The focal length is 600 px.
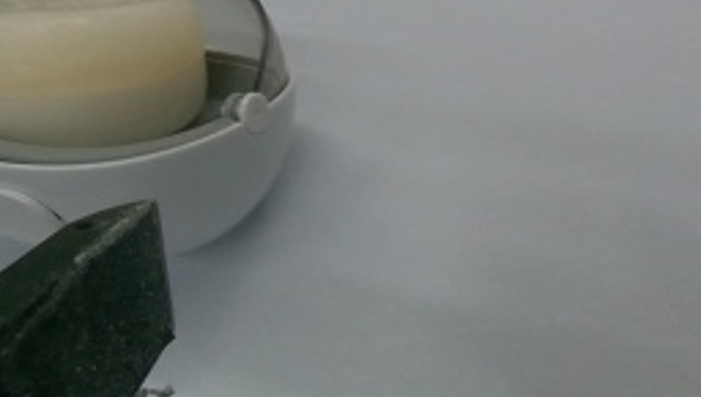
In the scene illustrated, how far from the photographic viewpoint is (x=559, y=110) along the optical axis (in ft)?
0.591

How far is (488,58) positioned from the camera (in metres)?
0.202

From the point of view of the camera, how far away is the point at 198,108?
0.169 m

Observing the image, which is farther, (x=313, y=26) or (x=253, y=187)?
(x=313, y=26)

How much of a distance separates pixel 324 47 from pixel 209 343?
11.8 cm

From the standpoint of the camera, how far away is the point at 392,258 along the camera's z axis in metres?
0.167

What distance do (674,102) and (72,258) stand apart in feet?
0.543

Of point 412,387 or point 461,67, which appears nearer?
point 412,387

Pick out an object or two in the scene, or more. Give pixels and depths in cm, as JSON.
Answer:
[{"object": "dish", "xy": [173, 171], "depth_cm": 14.0}]

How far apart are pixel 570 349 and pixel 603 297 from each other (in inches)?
0.64

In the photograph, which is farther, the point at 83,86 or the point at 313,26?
the point at 313,26

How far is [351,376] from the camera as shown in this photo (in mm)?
150

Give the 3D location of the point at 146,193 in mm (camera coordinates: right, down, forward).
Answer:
(-46, -1, 140)

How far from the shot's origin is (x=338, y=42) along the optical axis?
228 mm

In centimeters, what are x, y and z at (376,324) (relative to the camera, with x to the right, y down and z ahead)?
(0.7, 3.3, 15.6)

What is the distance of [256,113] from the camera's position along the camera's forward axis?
0.149m

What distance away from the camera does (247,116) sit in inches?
5.78

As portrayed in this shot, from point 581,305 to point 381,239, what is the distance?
2.27 inches
